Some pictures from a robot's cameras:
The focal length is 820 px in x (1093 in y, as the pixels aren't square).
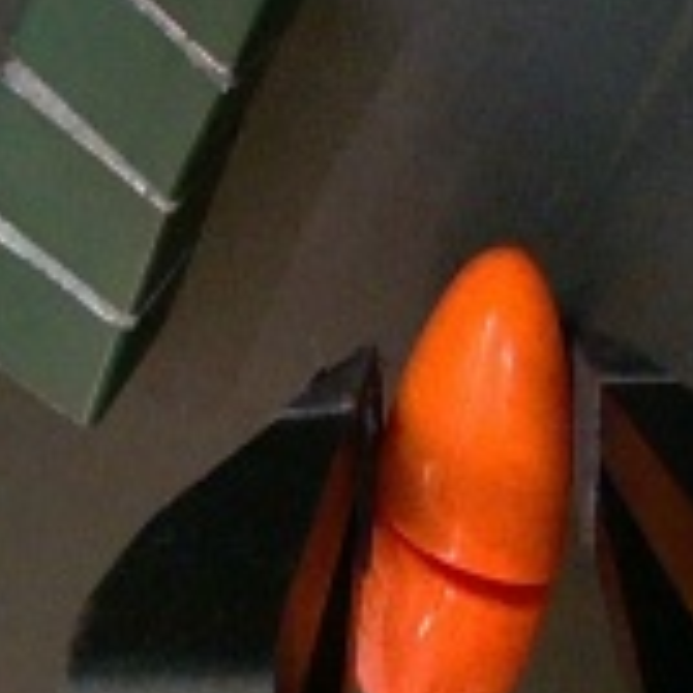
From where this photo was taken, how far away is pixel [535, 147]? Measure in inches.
Roughly 5.8in

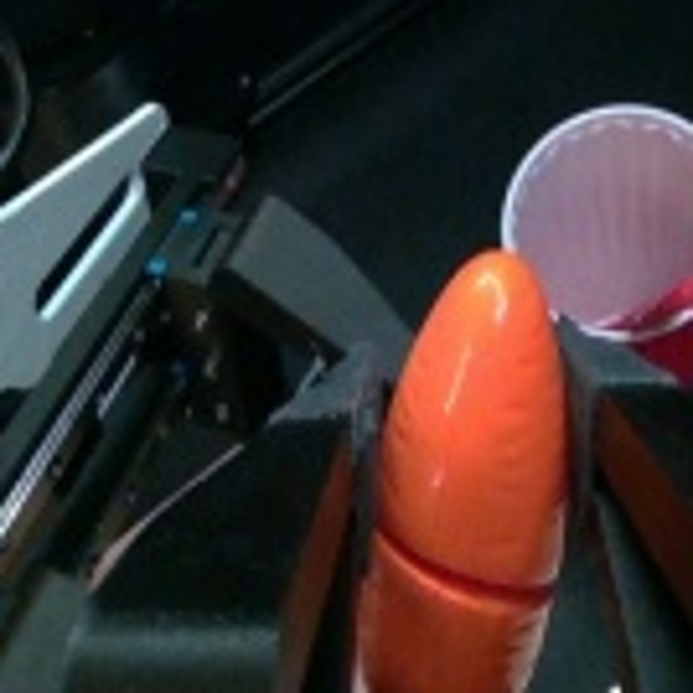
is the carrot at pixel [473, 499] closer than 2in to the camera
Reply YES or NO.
NO

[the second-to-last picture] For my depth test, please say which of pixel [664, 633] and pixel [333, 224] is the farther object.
Pixel [333, 224]

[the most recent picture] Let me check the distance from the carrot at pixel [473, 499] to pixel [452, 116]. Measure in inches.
Roughly 18.2in

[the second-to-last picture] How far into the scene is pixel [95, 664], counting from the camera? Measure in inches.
Roughly 3.0in

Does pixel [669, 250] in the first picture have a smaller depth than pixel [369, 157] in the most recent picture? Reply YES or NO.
YES

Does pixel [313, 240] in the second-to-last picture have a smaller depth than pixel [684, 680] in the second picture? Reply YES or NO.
NO

